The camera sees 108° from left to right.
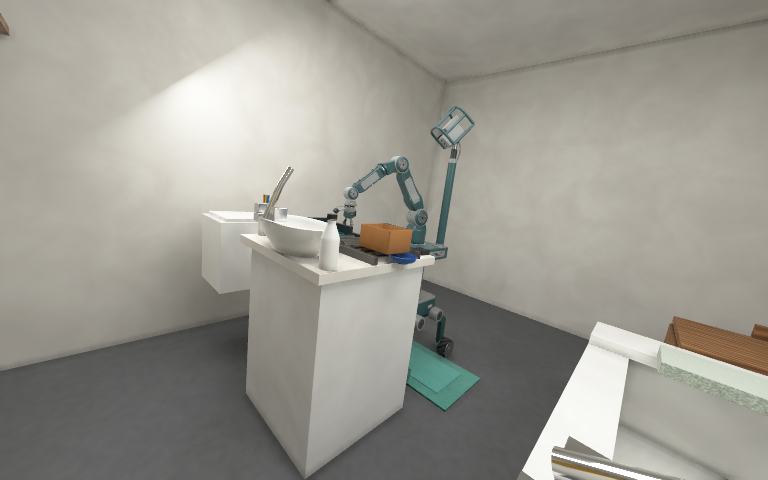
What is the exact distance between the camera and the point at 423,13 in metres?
2.284

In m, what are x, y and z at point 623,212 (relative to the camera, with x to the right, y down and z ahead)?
(2.092, -0.240, 2.451)

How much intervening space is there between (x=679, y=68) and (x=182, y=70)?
3.583 metres

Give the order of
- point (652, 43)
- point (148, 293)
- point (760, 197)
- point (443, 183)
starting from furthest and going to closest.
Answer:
point (443, 183) > point (652, 43) > point (760, 197) > point (148, 293)

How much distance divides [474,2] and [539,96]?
1.235m

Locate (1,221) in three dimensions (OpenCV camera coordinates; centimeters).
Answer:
(-184.9, -8.9, 135.7)

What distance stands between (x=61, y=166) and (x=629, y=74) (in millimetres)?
4009

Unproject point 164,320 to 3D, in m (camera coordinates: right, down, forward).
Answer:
(-1.503, 0.551, 1.922)

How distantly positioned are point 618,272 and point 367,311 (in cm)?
252.5

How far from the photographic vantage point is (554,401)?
5.694ft

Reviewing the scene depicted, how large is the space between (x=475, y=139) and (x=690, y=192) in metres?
1.927

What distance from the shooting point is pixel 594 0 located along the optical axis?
1926 millimetres

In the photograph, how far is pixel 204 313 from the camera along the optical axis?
209.5 cm

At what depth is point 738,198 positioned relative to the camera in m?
2.015

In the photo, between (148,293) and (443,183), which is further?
(443,183)

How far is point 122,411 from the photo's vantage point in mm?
1303

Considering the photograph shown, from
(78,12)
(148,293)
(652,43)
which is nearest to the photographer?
(78,12)

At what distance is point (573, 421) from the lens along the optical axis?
825mm

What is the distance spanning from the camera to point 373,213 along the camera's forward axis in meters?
3.145

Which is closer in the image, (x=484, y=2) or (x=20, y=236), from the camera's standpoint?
(x=20, y=236)

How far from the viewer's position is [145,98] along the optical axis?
1630 millimetres

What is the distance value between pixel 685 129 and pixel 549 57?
1.284 metres

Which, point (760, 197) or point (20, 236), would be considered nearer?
point (20, 236)
